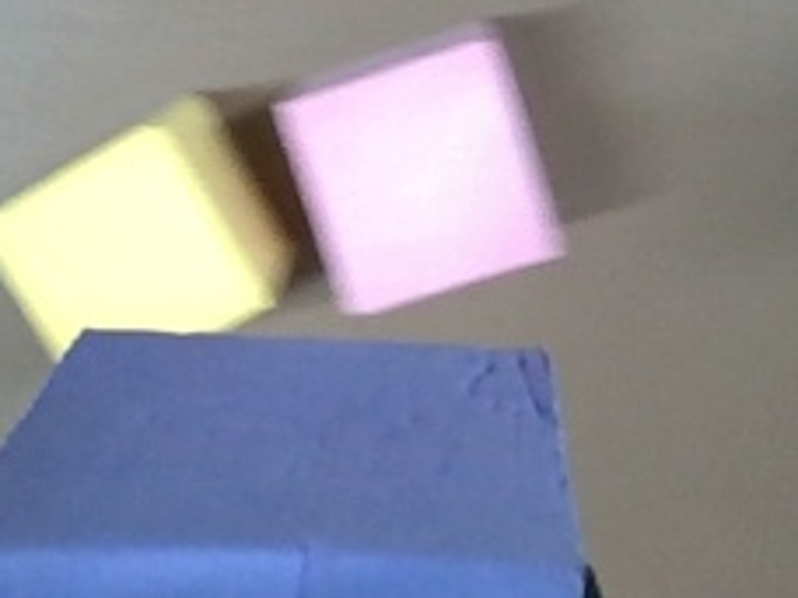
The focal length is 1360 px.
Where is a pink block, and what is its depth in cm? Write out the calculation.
Location: (414, 159)
Edge pixels: (382, 60), (457, 286)
Size in the image = √((457 − 382)² + (286 − 60)²) = 238 px
Actual size ≈ 6.6 cm
Distance from the camera = focal length × actual size ÷ size in the image = 1360 × 6.6 ÷ 238 = 37.7 cm
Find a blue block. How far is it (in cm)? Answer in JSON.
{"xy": [253, 585], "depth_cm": 12.6}
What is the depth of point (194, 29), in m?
0.430
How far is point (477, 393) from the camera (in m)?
0.163
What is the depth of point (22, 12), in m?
0.433
